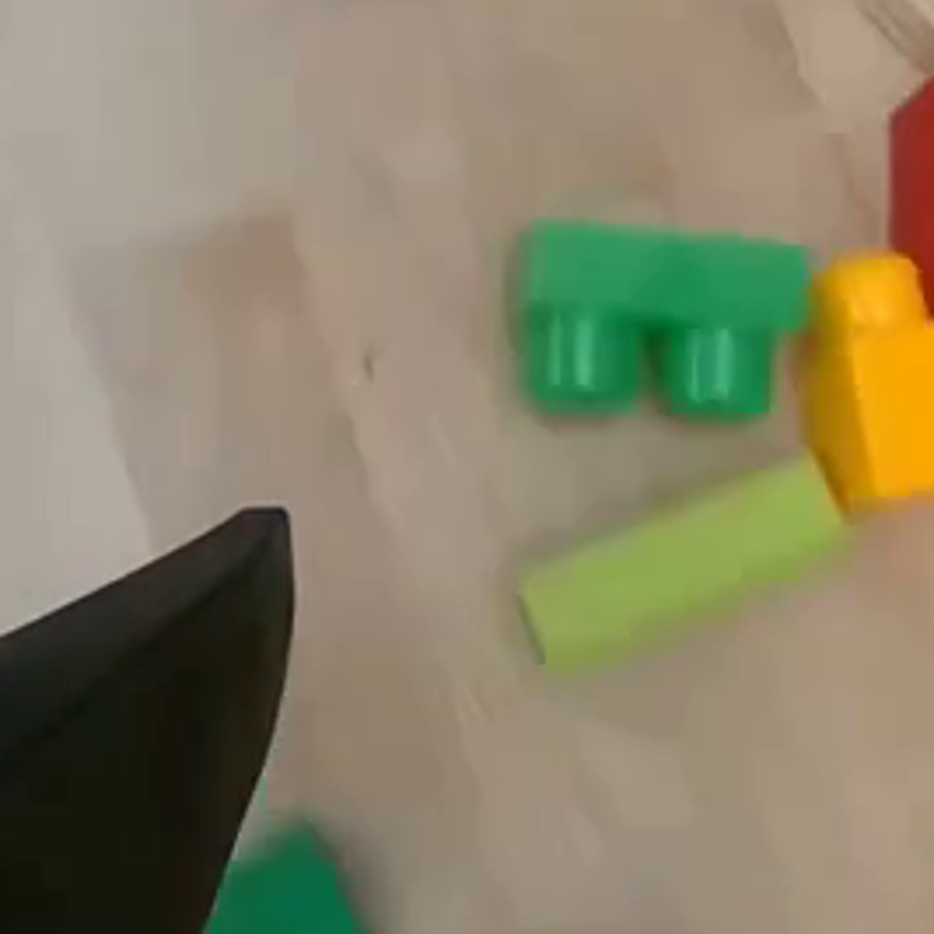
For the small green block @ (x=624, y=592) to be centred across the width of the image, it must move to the left.
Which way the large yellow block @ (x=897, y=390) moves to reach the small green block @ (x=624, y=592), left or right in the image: left.
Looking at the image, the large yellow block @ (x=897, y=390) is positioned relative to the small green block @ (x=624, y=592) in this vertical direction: up.
